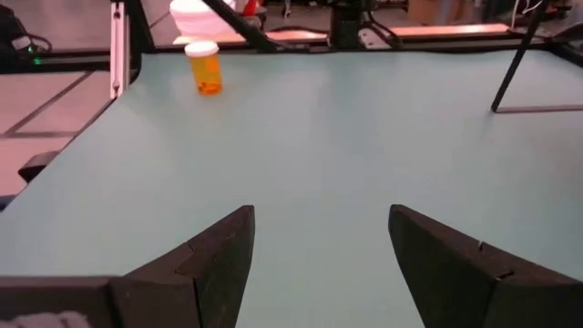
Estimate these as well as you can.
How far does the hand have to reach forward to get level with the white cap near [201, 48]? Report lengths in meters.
approximately 0.341 meters
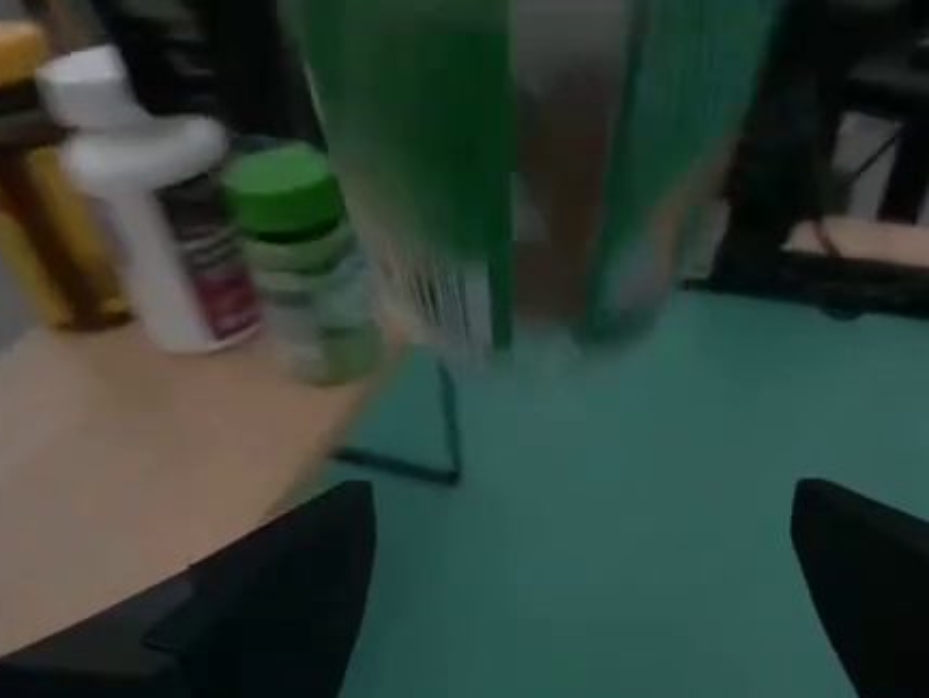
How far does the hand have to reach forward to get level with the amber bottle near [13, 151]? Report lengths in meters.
approximately 0.217 meters
